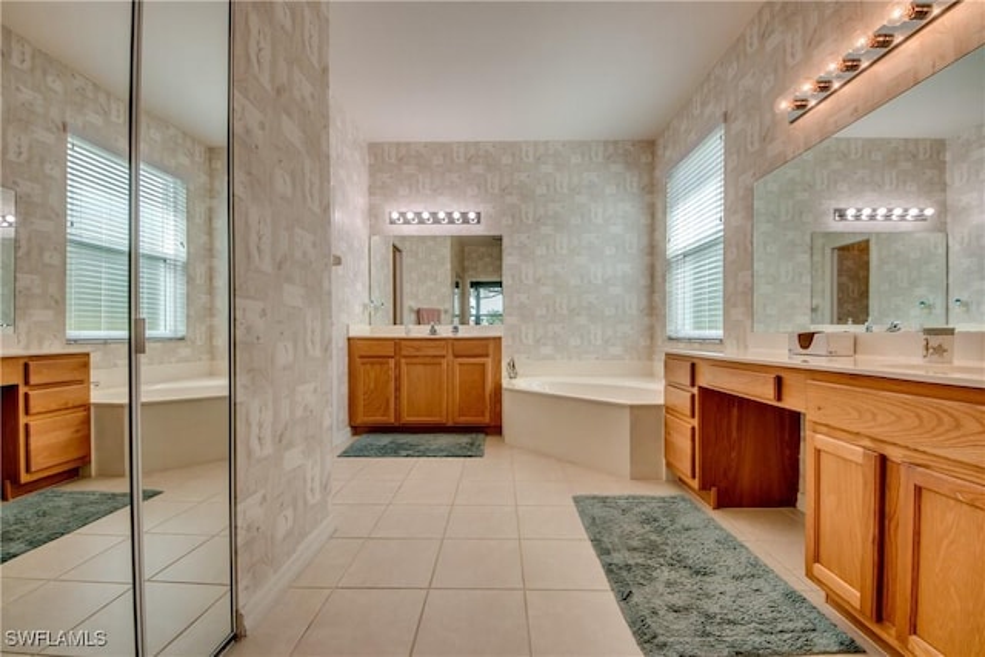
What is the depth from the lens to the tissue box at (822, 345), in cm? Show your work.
Edge pixels: (788, 343), (855, 343)
Actual span across the view ≈ 29.7 cm
Span in pixels = 855 − 788 = 67 px
Focal length ≈ 450 px
Depth = focal length × actual span ÷ span in pixels = 450 × 29.7 ÷ 67 = 199.5 cm
